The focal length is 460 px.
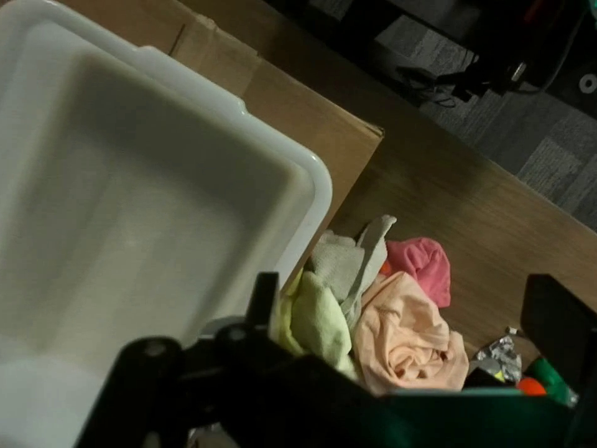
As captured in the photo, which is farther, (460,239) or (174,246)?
(460,239)

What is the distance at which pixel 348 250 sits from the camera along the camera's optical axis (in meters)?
0.731

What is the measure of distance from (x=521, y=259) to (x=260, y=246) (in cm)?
53.7

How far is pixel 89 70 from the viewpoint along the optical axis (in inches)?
15.98

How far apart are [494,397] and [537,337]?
6.6 centimetres

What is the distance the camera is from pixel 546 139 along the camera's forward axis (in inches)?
56.59

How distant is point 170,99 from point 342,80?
35.0 centimetres

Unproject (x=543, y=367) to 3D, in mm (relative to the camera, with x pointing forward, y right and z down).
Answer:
(808, 445, 260)

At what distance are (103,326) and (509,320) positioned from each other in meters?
0.663

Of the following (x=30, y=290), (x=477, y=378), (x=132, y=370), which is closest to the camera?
(x=132, y=370)

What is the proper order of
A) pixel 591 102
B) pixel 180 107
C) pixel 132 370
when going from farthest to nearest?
pixel 591 102, pixel 180 107, pixel 132 370

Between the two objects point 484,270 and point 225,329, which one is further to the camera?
point 484,270

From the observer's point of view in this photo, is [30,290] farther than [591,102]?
No

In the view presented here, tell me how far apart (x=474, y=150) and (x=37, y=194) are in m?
0.600

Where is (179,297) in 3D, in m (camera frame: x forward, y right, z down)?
(0.459, -0.118, 0.074)

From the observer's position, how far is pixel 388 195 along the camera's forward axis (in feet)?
2.409

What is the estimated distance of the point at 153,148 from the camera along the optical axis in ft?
1.386

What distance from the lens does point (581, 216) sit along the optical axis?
151.0cm

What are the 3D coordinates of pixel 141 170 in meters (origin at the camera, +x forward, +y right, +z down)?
(0.428, -0.145, -0.049)

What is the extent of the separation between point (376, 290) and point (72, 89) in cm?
50.7

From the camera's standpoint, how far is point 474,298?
0.785 m

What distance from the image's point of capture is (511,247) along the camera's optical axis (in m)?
0.760

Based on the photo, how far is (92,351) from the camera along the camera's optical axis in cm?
47.9
